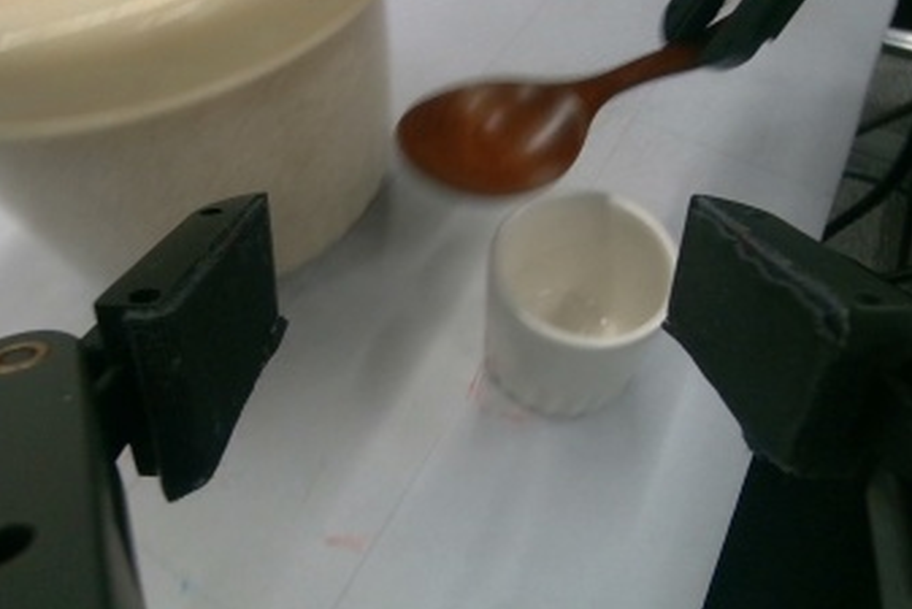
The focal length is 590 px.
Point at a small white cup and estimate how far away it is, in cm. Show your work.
Position in the image: (580, 266)
Opposite edges: (573, 416), (584, 194)
Span in the image = sqrt((584 - 573)**2 + (416 - 194)**2) = 222 px
True span ~ 8.4 cm
Distance = focal length * true span / span in the image = 590 * 8.4 / 222 = 22.3 cm
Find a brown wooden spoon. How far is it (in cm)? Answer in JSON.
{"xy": [488, 136], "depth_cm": 19.5}
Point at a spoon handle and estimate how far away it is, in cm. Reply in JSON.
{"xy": [677, 58], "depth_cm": 21.0}
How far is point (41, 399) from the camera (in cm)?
6.5
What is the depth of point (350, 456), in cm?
23.3
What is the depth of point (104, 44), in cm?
13.7
